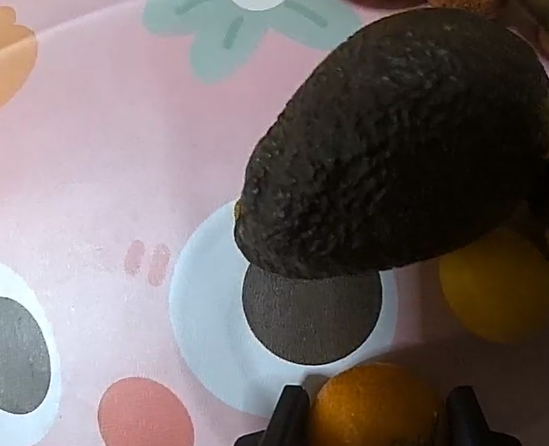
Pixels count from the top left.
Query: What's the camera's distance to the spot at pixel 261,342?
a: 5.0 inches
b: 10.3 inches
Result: a
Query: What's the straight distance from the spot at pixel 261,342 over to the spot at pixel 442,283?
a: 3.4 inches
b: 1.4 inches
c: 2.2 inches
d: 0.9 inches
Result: c
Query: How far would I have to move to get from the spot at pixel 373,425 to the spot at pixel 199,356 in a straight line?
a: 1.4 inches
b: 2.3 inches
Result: b
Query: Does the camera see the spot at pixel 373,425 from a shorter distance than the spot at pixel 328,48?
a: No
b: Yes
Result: b
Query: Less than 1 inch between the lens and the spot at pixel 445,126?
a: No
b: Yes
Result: a
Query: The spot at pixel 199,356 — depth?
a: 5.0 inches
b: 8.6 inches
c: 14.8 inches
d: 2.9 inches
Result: a
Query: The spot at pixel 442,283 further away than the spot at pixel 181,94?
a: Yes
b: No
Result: b
